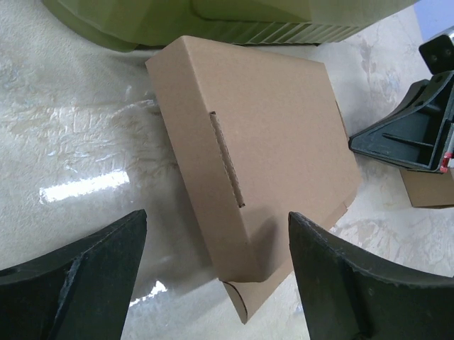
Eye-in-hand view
Would taping a card over the left half of the image leave the cardboard located at (429, 190) mostly uncovered?
yes
Suppose a robot drags the cardboard located at (429, 190) a little to the right. Relative to the image, is that toward the centre or away from the centre?
away from the centre
